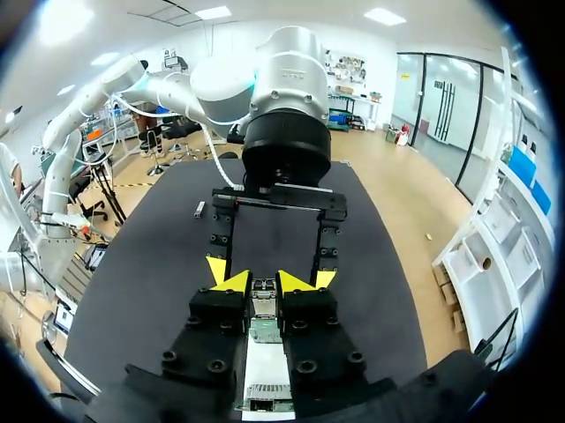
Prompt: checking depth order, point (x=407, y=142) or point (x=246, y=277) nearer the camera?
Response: Point (x=246, y=277)

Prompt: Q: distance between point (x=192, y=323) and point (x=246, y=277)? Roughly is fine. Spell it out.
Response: Forty-four millimetres

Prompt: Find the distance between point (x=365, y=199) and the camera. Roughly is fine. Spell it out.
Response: Four hundred sixty-six millimetres

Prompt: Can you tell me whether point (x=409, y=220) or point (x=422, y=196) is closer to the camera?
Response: Point (x=409, y=220)

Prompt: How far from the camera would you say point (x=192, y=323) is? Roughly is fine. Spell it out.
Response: Sixty-four millimetres

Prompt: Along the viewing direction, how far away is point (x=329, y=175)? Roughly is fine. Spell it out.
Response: Five hundred fifty-nine millimetres

